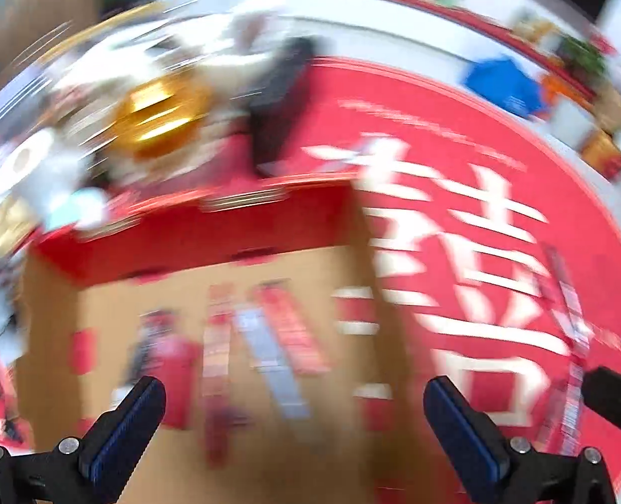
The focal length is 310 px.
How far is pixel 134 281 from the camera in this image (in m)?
0.221

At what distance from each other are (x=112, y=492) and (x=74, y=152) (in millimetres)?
269

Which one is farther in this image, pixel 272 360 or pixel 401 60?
pixel 401 60

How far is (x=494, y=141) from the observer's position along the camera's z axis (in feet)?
1.136

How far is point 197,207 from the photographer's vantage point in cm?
18.2

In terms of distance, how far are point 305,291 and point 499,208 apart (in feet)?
0.771

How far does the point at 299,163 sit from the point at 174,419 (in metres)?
0.245

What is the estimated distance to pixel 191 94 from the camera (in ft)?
0.653

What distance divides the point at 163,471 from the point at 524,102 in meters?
1.686

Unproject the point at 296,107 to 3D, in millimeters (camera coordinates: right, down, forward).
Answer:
(-12, -143, 281)

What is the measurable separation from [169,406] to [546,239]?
1.353 ft

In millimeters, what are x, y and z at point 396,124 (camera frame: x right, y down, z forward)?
(100, -150, 330)

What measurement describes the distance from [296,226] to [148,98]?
5.93 inches

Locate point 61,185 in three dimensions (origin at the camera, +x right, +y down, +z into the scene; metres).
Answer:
(-0.220, -0.069, 0.206)

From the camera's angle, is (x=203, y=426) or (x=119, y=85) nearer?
(x=203, y=426)

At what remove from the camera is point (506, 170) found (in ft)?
1.062

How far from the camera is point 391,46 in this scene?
122.5 cm

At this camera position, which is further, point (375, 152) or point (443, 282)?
point (375, 152)

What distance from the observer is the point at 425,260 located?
10.01 inches

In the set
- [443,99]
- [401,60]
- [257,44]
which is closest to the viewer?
[257,44]

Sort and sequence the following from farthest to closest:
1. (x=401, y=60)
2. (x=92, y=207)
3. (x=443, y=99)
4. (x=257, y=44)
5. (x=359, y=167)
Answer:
1. (x=401, y=60)
2. (x=443, y=99)
3. (x=359, y=167)
4. (x=257, y=44)
5. (x=92, y=207)

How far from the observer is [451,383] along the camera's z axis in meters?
0.091

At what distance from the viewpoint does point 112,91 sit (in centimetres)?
22.9
